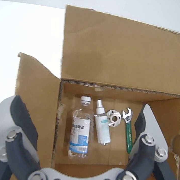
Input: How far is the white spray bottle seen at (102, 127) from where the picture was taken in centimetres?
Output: 36.8 cm
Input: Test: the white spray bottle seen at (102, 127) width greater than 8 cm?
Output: No
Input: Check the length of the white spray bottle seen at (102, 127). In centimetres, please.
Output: 13.9 cm
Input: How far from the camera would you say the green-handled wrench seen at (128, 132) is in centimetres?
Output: 40.9 cm
